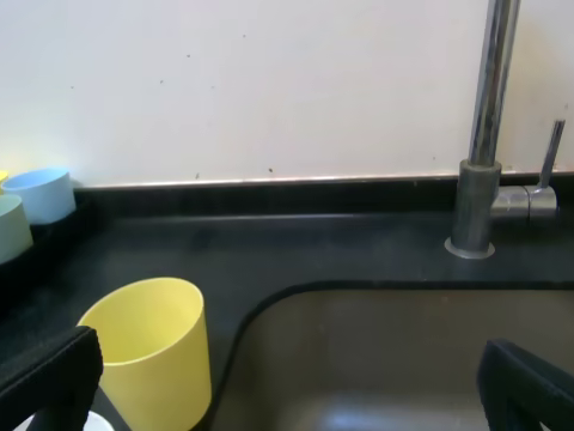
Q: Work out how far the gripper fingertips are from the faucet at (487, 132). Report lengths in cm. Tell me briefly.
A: Approximately 32.0 centimetres.
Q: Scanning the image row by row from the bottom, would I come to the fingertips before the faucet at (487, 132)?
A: Yes.
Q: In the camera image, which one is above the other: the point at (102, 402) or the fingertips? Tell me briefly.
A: The fingertips appear above the point at (102, 402) in the camera image.
